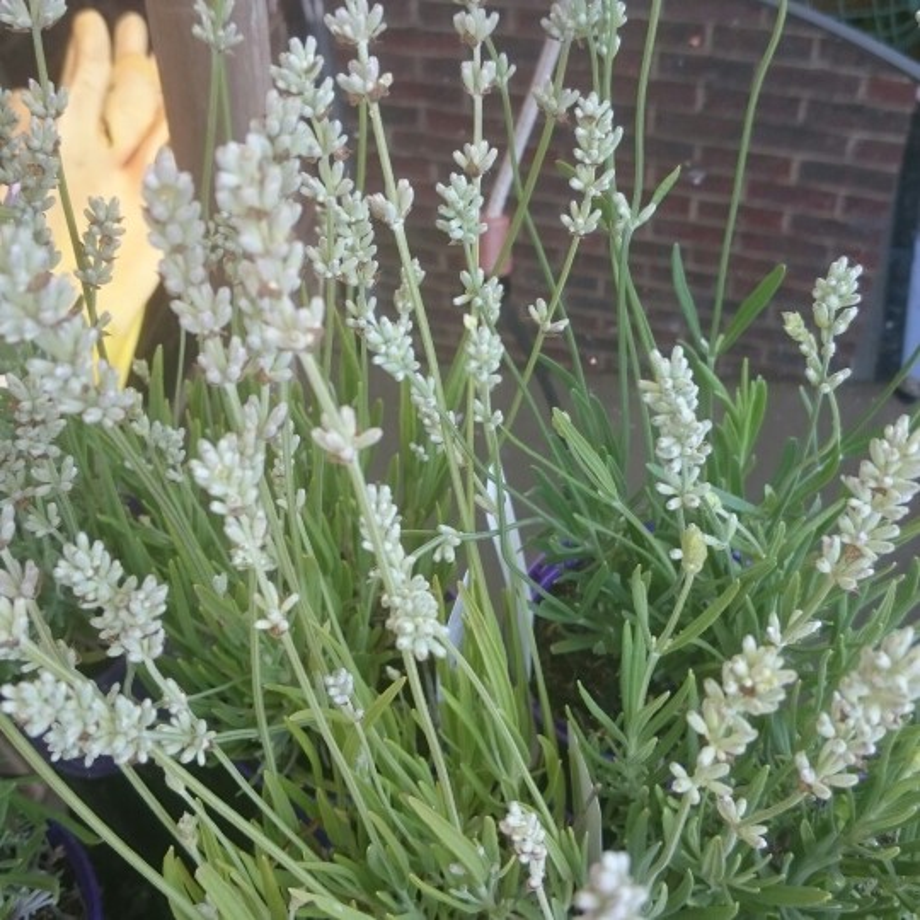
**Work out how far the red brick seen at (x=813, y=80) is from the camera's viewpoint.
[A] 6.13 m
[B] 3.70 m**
[B] 3.70 m

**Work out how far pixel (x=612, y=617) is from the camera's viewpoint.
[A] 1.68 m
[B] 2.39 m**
[B] 2.39 m

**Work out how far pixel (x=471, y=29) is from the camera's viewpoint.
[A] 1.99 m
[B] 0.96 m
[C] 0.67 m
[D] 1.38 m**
[A] 1.99 m

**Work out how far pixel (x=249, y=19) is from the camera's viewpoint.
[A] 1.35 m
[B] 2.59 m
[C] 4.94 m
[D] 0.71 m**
[B] 2.59 m

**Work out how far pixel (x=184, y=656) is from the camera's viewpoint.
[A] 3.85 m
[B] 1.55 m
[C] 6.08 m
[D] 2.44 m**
[D] 2.44 m

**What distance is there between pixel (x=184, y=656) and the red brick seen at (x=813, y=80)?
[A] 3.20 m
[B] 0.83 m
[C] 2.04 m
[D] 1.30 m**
[C] 2.04 m

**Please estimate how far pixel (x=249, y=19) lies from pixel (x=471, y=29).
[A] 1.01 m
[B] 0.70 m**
[B] 0.70 m

